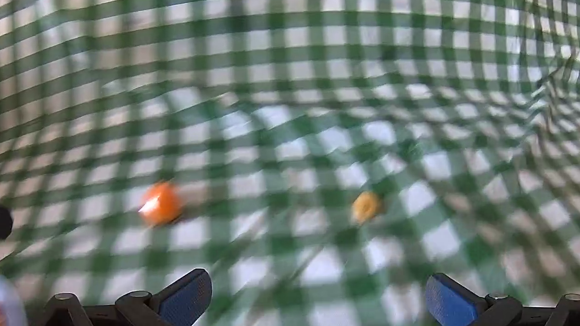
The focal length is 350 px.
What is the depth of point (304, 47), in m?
0.501
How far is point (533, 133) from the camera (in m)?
0.432
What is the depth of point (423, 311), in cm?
25.0
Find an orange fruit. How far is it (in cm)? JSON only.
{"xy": [162, 203], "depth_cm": 30.5}
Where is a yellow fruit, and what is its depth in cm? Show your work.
Pixel: (366, 207)
Opposite edges: (353, 219), (377, 195)
Span in the image = √((377 - 353)² + (219 - 195)²) = 34 px
True span ≈ 3.4 cm
Depth = focal length · true span / span in the image = 350 · 3.4 / 34 = 35.0 cm
